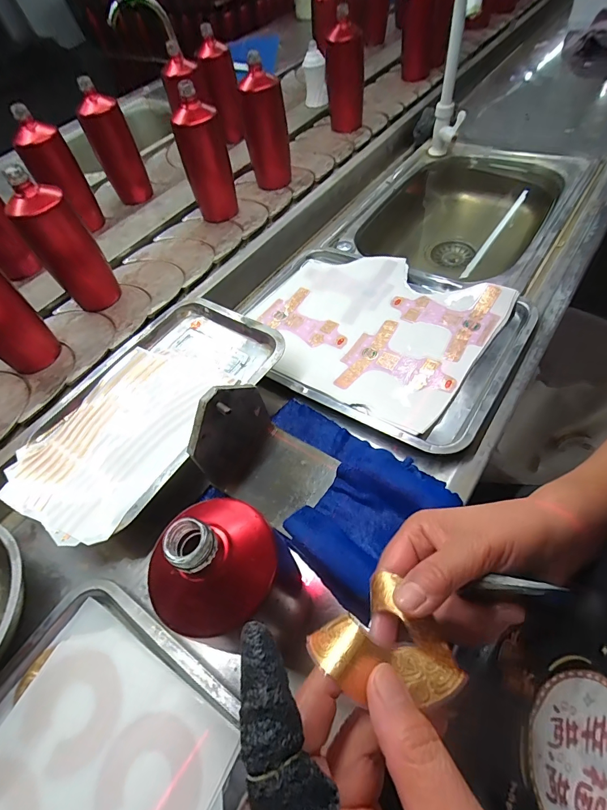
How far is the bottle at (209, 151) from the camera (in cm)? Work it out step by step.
Edge pixels: (183, 80), (223, 222)
Actual span ≈ 26.7 cm
Span in the image = sqrt((223 - 183)^2 + (222 - 80)^2) = 148 px
Focal length ≈ 390 px
Distance = focal length * actual span / span in the image = 390 * 26.7 / 148 = 70.4 cm
